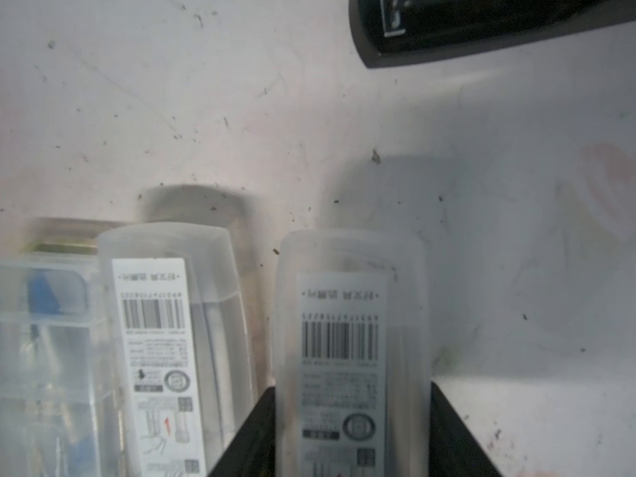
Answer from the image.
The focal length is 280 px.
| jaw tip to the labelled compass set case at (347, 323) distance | 1.6 in |
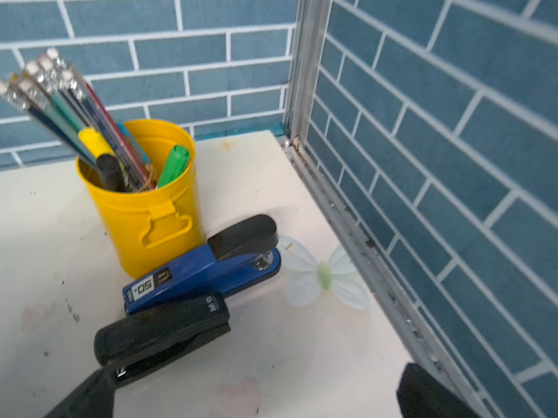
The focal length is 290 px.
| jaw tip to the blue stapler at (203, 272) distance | 6.3 in |
